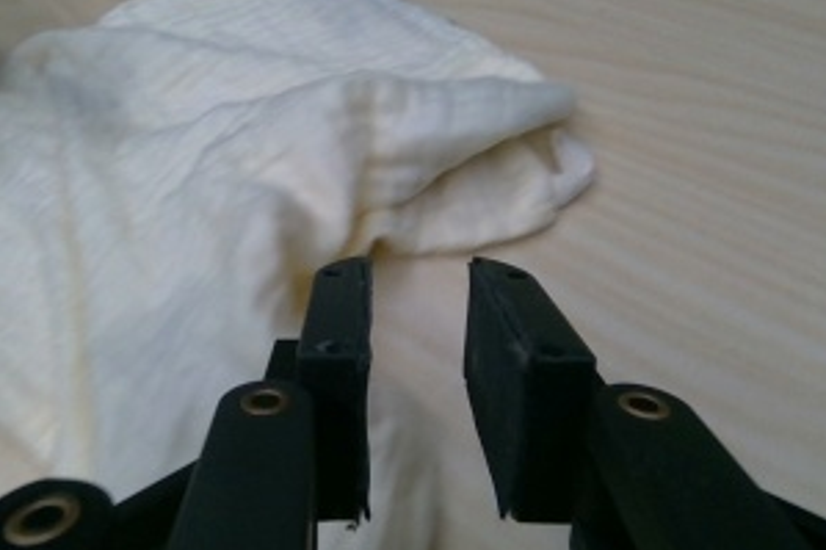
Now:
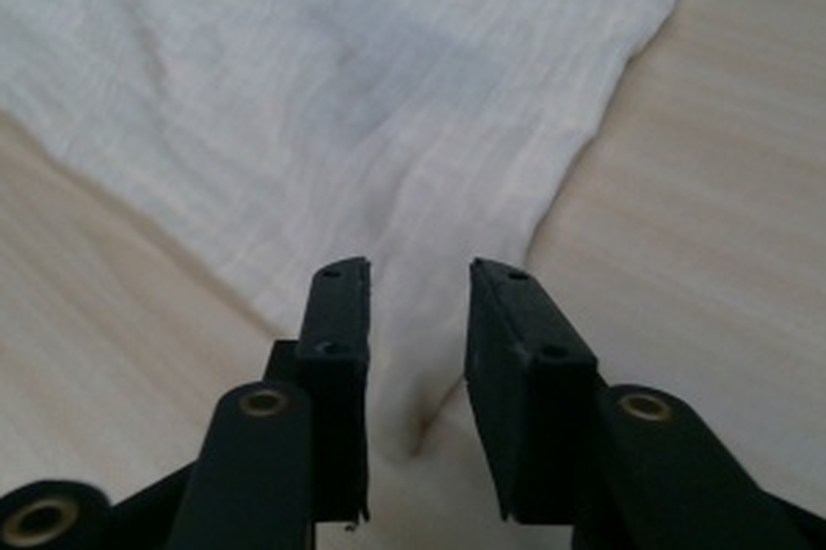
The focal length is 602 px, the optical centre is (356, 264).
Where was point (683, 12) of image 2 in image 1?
hidden
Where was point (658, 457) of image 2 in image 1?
on the gripper
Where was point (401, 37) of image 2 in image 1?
hidden
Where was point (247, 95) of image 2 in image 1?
out of view
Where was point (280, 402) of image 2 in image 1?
on the gripper
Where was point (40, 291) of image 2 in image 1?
out of view
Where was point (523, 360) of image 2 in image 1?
on the gripper
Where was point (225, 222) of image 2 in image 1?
out of view
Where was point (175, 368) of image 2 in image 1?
out of view
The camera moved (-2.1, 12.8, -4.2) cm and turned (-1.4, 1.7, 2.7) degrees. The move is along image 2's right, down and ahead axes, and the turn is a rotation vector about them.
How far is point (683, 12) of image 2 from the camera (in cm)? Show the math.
In image 1: hidden, so can't triangulate
Estimated depth ≈ 18.6 cm
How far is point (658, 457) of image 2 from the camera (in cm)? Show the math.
In image 1: it moves with the camera, so can't triangulate
Estimated depth ≈ 6.0 cm
